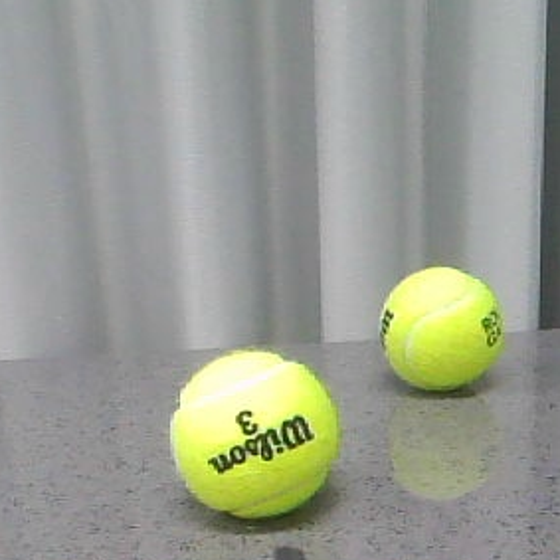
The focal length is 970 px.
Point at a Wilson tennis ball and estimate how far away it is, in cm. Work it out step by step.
Pixel: (440, 315)
Opposite edges: (442, 268), (442, 390)
Apparent size = 390 - 268 = 122 px
Actual size ~ 6.6 cm
Depth = focal length * actual size / apparent size = 970 * 6.6 / 122 = 52.5 cm
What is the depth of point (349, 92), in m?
0.613
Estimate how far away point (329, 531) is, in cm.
38.2
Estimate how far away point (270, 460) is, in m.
0.366
